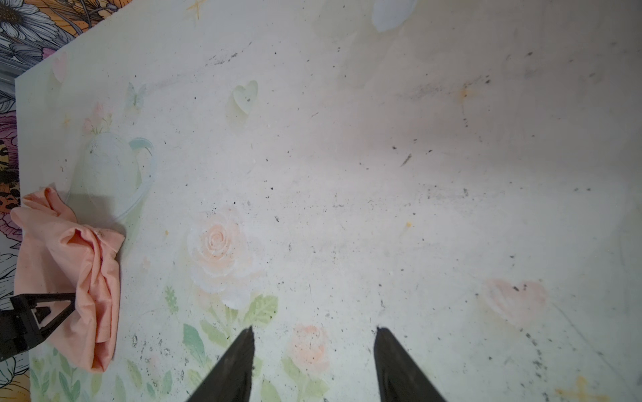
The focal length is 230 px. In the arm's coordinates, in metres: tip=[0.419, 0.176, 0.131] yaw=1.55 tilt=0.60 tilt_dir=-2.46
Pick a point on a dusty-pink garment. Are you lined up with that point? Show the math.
Dusty-pink garment: pixel (68, 252)
Where the gripper would land if it went straight down: (366, 269)
Error right in the image ≈ -0.432 m
Error up in the image ≈ -0.008 m (measured in the arm's xy plane; from this camera angle, the point appears above the landing spot)
Image right, in the arm's axes = (cos(yaw), sin(yaw)) = (cos(1.55), sin(1.55)) = (0.021, 1.000)
Image up, in the arm's axes = (-sin(yaw), cos(yaw)) = (-1.000, 0.021)
Move = error right × image right + error up × image up = -0.432 × (0.021, 1.000) + (-0.008) × (-1.000, 0.021) = (-0.001, -0.432) m
Goal = tip + move = (0.419, 0.176) + (-0.001, -0.432) = (0.418, -0.256) m
Distance to move = √((-0.001)² + (-0.432)²) = 0.432 m
Lined up (within 0.02 m)? 0.432 ≥ 0.02, so no
